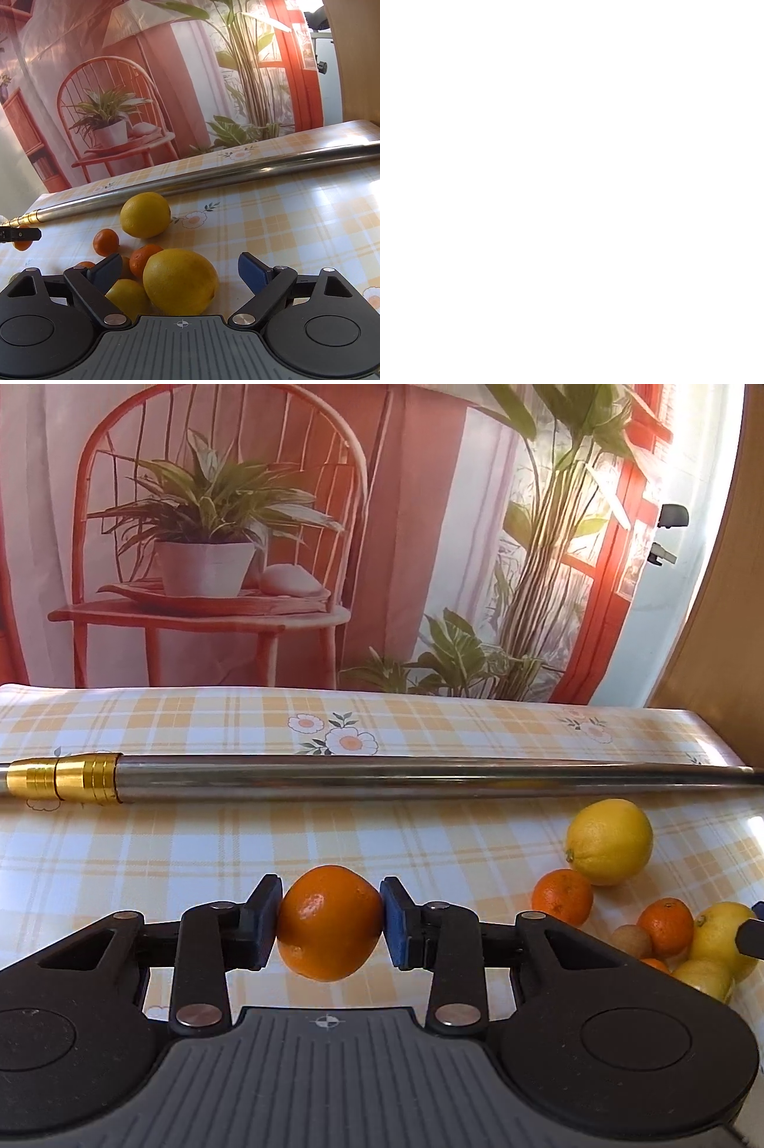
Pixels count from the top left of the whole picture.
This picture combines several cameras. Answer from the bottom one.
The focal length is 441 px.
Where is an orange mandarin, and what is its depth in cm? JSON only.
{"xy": [329, 922], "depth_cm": 12.2}
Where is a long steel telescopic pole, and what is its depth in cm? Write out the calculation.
Location: (396, 778)
Edges: (329, 756), (329, 798)
Apparent span = 798 − 756 = 42 px
Actual span ≈ 2.5 cm
Depth = focal length × actual span ÷ apparent span = 441 × 2.5 ÷ 42 = 26.2 cm
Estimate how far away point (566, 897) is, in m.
0.199
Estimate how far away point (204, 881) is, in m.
0.215
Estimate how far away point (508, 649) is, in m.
0.659
